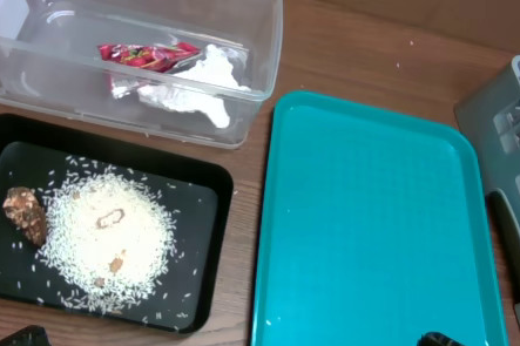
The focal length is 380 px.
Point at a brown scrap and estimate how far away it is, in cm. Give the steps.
Position in the image: (25, 211)
Edge pixels: (8, 190), (46, 233)
Apparent size = √((46 - 8)² + (233 - 190)²) = 57 px
Physical size ≈ 6.0 cm
Depth = focal length · physical size / apparent size = 380 · 6.0 / 57 = 40.0 cm
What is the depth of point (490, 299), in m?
0.464
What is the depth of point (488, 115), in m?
0.540
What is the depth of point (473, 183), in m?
0.531
